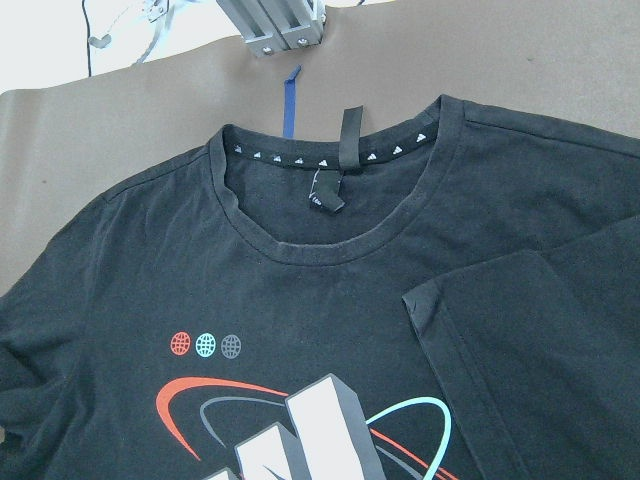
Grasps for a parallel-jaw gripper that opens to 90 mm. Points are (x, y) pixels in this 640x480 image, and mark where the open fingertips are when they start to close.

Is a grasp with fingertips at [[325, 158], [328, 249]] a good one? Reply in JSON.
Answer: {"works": false, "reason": "slips"}

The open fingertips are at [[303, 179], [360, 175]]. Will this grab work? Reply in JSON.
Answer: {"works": false, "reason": "slips"}

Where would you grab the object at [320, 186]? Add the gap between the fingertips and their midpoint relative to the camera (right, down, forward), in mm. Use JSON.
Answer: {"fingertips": [[311, 215], [341, 179]], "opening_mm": 35, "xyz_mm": [4, -31, 350]}

